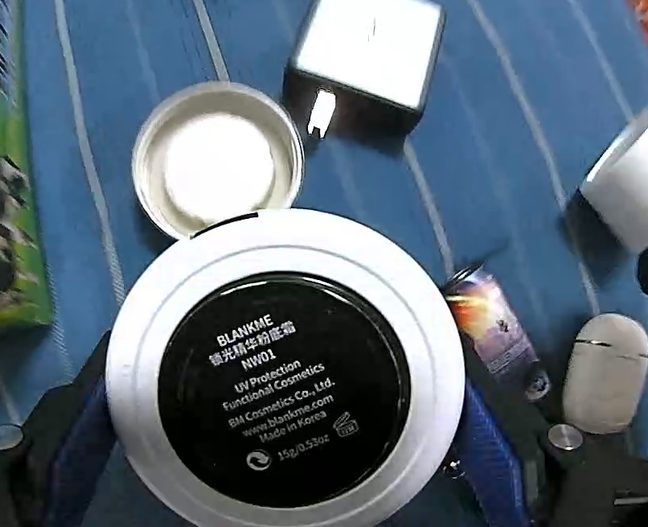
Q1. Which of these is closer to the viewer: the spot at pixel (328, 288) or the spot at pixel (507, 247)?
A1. I'd say the spot at pixel (328, 288).

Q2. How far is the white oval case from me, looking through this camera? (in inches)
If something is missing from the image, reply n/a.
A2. Looks like 7.9 inches.

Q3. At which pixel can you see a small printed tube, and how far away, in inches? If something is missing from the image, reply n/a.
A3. (496, 334), 8.1 inches

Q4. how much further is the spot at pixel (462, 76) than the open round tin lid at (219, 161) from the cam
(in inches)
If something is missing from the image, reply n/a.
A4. The gap is 1.3 inches.

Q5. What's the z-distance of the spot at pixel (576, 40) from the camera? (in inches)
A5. Depth: 9.1 inches.

